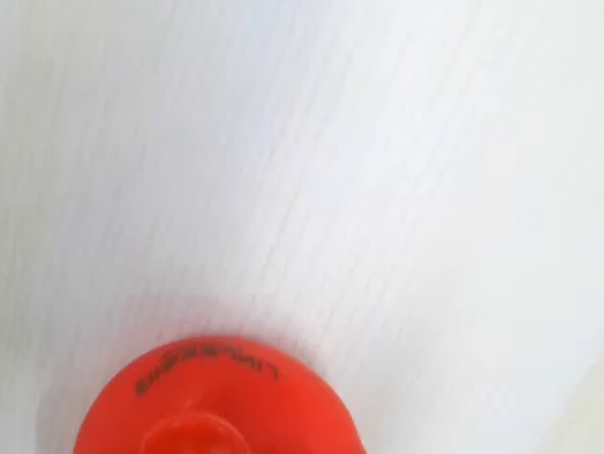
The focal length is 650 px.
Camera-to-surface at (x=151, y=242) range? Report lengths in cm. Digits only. 11.8
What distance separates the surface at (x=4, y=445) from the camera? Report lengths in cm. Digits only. 11.7
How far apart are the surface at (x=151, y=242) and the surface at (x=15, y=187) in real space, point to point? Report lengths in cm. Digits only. 2.6
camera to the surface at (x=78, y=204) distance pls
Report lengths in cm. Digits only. 11.4
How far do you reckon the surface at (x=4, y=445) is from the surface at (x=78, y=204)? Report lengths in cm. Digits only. 5.1
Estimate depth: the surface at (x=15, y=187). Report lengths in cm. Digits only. 11.0
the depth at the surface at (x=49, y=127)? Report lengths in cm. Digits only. 11.0
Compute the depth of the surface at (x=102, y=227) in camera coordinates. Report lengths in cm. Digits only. 11.6
